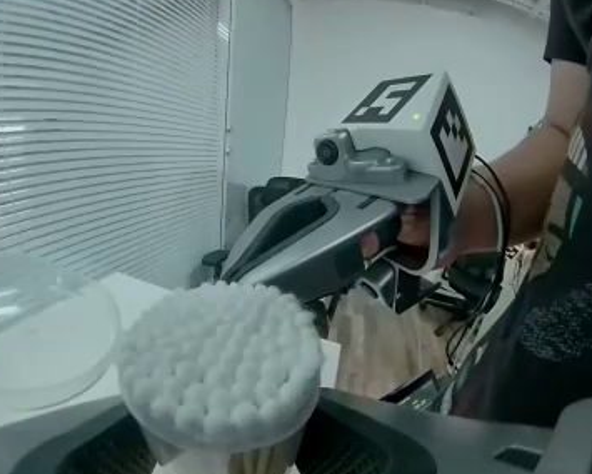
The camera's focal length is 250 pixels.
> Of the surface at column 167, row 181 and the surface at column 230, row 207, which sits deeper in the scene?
The surface at column 230, row 207.
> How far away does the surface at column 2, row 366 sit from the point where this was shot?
18.6 centimeters.
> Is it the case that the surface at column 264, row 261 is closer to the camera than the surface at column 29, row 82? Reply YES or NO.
YES.
